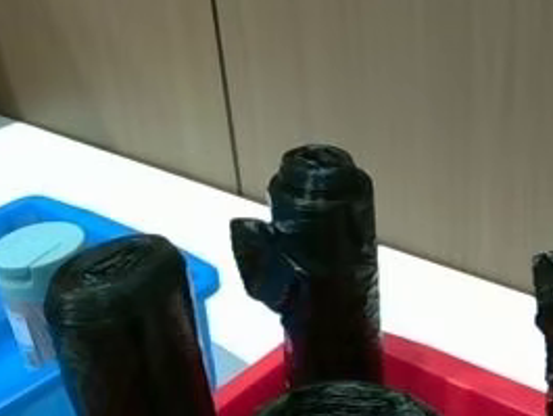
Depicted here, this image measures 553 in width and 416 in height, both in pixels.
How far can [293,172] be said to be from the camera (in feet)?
0.982

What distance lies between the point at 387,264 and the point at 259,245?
266mm

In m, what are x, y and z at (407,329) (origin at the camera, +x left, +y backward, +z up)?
(-0.079, -0.486, -0.072)

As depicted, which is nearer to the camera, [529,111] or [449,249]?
[529,111]

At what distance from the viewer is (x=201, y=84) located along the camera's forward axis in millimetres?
646

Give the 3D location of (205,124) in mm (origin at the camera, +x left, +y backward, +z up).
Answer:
(56, -664, 67)

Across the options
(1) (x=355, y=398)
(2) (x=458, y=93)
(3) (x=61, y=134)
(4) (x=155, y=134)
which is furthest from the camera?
(3) (x=61, y=134)

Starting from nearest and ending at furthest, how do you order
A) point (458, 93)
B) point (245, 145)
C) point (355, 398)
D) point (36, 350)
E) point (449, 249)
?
point (355, 398) → point (36, 350) → point (458, 93) → point (449, 249) → point (245, 145)

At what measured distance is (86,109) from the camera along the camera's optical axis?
0.783 m

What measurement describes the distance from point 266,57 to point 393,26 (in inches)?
4.67

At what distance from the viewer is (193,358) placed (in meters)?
0.244

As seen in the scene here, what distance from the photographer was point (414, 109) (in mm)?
510

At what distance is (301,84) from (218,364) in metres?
0.204

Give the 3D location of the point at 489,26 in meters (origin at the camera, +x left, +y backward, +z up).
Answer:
(-0.117, -0.448, 0.100)

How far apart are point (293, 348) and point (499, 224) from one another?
22.5cm

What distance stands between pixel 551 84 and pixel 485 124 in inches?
2.00

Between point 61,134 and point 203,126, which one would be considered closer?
point 203,126

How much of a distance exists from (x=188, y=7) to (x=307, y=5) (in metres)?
0.121

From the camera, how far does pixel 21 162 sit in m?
0.780

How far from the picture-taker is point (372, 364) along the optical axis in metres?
0.317

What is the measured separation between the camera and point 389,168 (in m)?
0.543

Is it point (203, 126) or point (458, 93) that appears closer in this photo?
point (458, 93)

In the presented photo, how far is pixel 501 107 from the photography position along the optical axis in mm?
463
